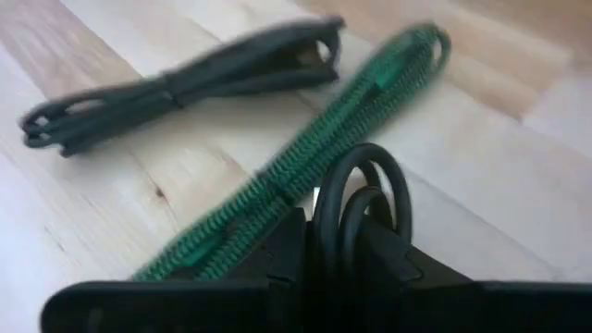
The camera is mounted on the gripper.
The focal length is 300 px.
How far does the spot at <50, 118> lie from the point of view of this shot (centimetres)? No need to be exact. 14 cm
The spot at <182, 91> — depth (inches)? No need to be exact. 5 in
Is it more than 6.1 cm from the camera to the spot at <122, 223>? yes
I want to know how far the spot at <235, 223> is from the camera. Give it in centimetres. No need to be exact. 11 cm
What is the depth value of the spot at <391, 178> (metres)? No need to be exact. 0.10 m
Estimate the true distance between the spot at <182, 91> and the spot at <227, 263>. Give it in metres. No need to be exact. 0.08 m
